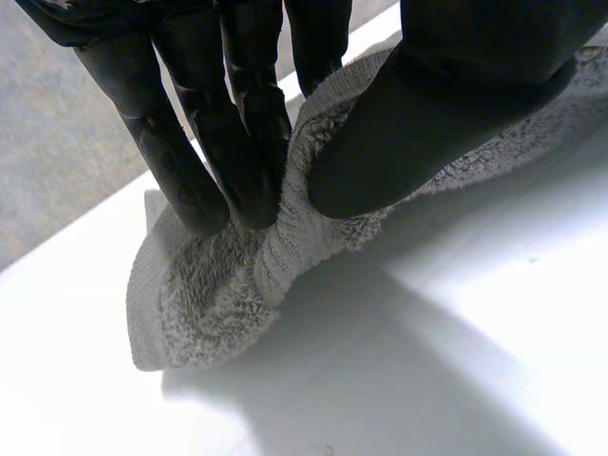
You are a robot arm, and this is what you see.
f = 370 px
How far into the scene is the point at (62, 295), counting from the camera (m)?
0.359 m

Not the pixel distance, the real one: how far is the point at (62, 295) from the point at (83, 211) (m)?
0.261 m

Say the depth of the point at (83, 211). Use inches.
22.7 in

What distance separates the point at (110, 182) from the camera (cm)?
58.2 cm

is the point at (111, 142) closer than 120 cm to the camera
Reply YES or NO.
YES

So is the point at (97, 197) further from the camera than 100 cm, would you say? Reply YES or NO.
NO

